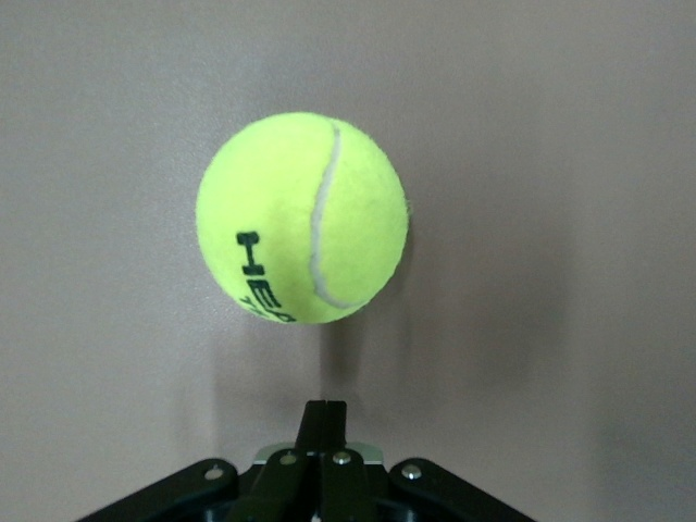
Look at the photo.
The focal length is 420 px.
<question>What gripper opening do I need for the tennis ball @ 302,212?</question>
<answer>Approx. 62mm</answer>
